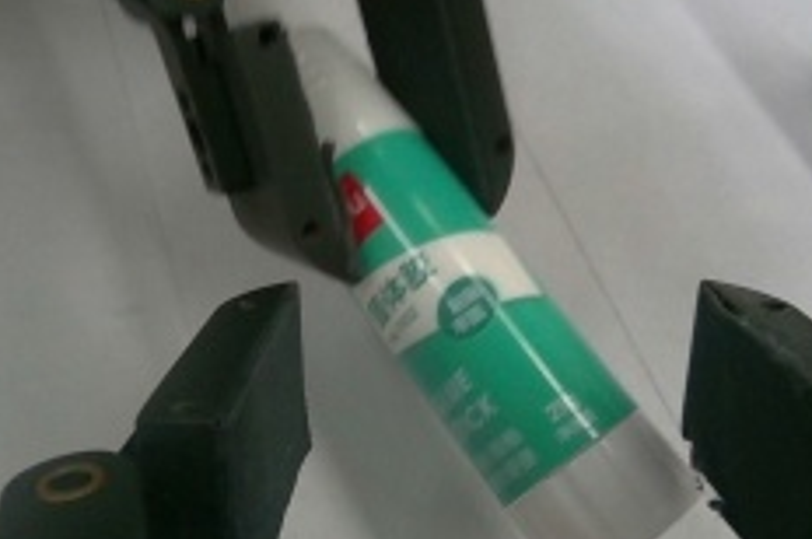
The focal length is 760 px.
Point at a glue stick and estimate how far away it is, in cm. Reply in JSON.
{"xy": [586, 477], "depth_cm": 10.1}
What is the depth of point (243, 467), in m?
0.07
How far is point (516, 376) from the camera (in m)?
0.10
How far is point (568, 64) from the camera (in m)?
0.21
